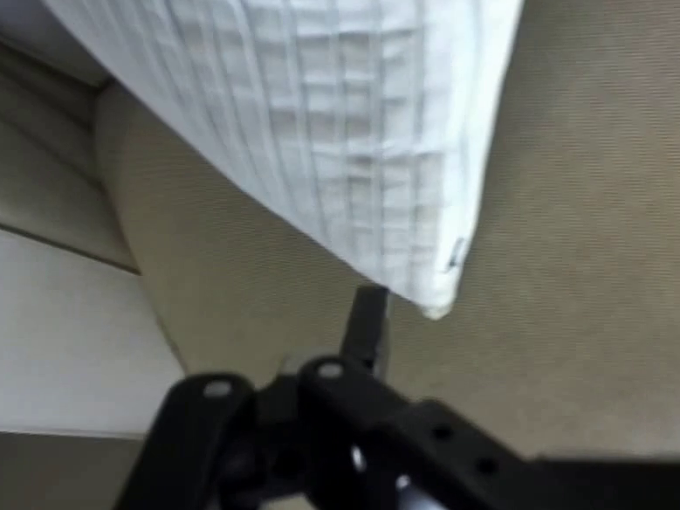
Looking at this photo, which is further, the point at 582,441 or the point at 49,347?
the point at 49,347

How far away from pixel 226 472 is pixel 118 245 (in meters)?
0.352

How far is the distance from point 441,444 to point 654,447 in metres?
0.240

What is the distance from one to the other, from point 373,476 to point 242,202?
286mm

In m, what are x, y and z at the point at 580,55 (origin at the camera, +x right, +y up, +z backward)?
(0.110, 0.092, -0.282)

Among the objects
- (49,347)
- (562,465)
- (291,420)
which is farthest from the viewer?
(49,347)

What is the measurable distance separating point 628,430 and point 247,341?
0.667ft

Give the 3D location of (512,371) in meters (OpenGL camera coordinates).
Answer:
(0.082, -0.056, -0.297)

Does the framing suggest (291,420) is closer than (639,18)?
Yes

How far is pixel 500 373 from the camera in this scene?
0.301 metres

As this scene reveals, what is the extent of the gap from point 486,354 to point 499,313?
21mm

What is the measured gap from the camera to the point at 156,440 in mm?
100

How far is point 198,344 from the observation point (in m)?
0.382

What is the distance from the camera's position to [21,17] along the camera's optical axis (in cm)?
40.8

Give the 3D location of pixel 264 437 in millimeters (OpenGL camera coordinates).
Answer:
(-13, -32, -114)

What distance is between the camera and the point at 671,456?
275mm

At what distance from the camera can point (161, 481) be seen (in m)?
0.091

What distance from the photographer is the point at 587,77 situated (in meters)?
0.280

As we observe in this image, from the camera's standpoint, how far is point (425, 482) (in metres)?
0.084

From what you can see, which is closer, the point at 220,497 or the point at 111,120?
the point at 220,497

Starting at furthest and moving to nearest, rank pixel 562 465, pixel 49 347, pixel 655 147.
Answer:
pixel 49 347 > pixel 655 147 > pixel 562 465

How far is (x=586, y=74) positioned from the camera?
0.280 m

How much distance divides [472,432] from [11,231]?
351 millimetres
